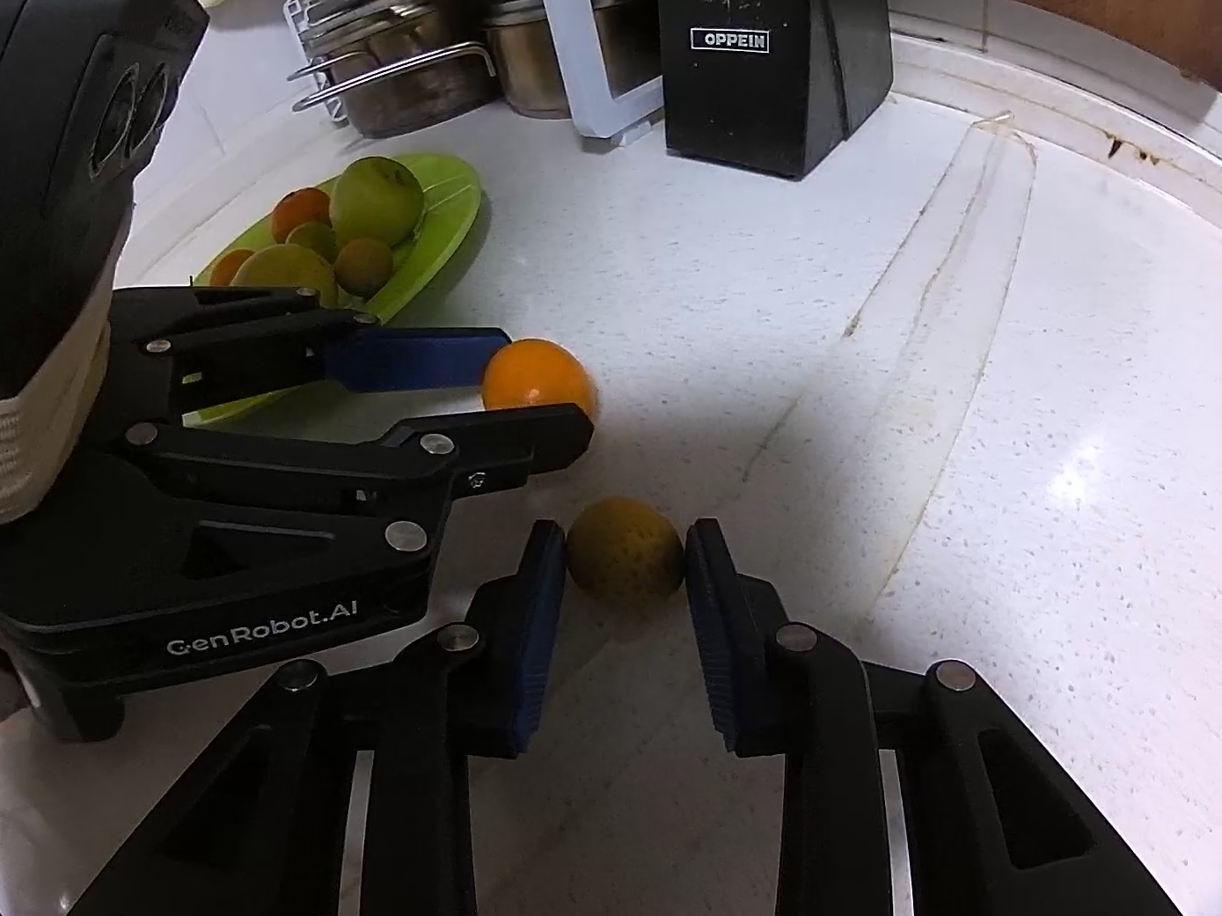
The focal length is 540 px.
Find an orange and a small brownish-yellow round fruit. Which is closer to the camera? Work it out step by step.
Orange: pixel (530, 373), depth ~ 14.7 cm
Small brownish-yellow round fruit: pixel (624, 547), depth ~ 11.4 cm
Compare the depths: 11.4 < 14.7
Answer: small brownish-yellow round fruit
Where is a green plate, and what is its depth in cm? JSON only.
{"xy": [452, 190], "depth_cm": 26.0}
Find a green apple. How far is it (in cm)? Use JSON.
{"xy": [379, 202], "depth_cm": 23.1}
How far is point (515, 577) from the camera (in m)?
0.10
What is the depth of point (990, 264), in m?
0.19
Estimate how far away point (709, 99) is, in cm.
24.0
